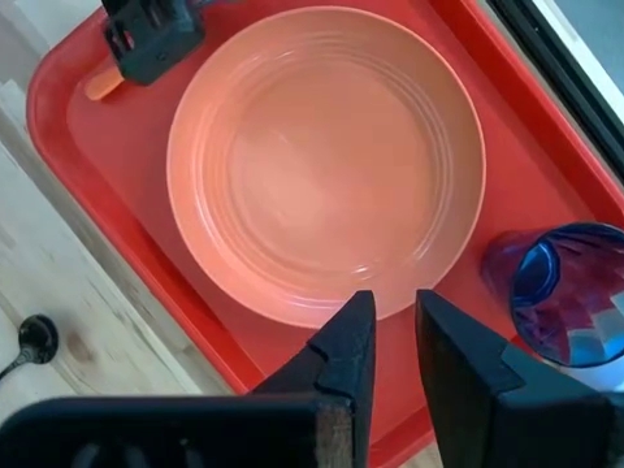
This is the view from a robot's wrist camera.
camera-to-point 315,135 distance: 361 mm
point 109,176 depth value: 392 mm
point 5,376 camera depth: 420 mm
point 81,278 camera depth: 405 mm
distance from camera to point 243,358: 383 mm
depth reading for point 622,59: 1087 mm
